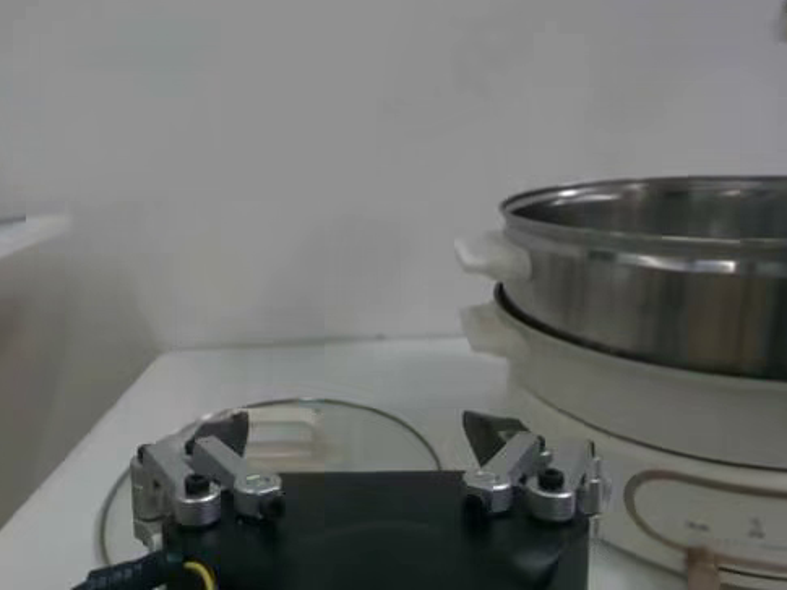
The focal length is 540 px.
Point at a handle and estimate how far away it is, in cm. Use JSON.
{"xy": [492, 256], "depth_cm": 37.1}
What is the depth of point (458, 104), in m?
0.648
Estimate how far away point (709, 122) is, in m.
0.644
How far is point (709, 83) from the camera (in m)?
0.630
